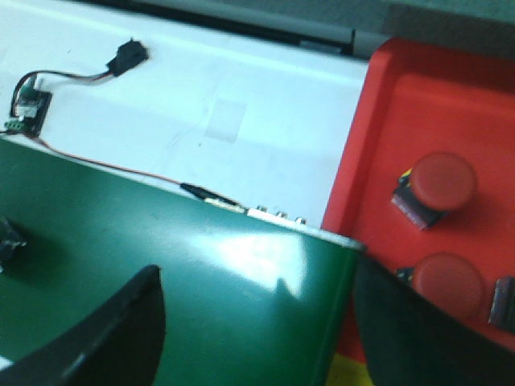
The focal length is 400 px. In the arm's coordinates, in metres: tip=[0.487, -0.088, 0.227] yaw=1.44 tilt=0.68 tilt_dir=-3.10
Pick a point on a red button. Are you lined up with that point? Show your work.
Red button: at (446, 279)
Going straight down, the gripper lands at: (295, 301)
Offset right in the picture ≈ 0.086 m
Offset up in the picture ≈ 0.010 m
Picture right, in the arm's axes = (cos(yaw), sin(yaw)) = (cos(1.44), sin(1.44)) = (0.130, 0.991)
Picture up, in the arm's axes = (-sin(yaw), cos(yaw)) = (-0.991, 0.130)
Move = offset right × picture right + offset up × picture up = 0.086 × (0.130, 0.991) + 0.010 × (-0.991, 0.130) = (0.001, 0.087) m
Target = tip + move = (0.487, -0.088) + (0.001, 0.087) = (0.488, -0.001) m
Length of the move = √(0.001² + 0.087²) = 0.087 m
Lined up (within 0.02 m)? 0.087 ≥ 0.02, so no
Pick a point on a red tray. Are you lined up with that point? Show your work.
Red tray: at (430, 100)
Going straight down, the gripper lands at: (295, 301)
Offset right in the picture ≈ 0.117 m
Offset up in the picture ≈ 0.161 m
Picture right, in the arm's axes = (cos(yaw), sin(yaw)) = (cos(1.44), sin(1.44)) = (0.130, 0.991)
Picture up, in the arm's axes = (-sin(yaw), cos(yaw)) = (-0.991, 0.130)
Move = offset right × picture right + offset up × picture up = 0.117 × (0.130, 0.991) + 0.161 × (-0.991, 0.130) = (-0.144, 0.137) m
Target = tip + move = (0.487, -0.088) + (-0.144, 0.137) = (0.343, 0.049) m
Length of the move = √((-0.144)² + 0.137²) = 0.199 m
Lined up (within 0.02 m)? 0.199 ≥ 0.02, so no
